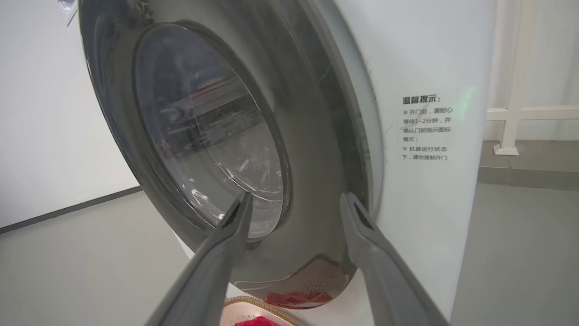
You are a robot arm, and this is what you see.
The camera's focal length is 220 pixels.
> What is the depth value of point 150,290?
About 0.740 m.
> What is the depth value of point 125,269?
About 0.847 m.
> What is the depth value of point 173,255?
About 0.878 m.
> Distance from point 150,290 to point 125,269?
That's roughly 0.199 m.
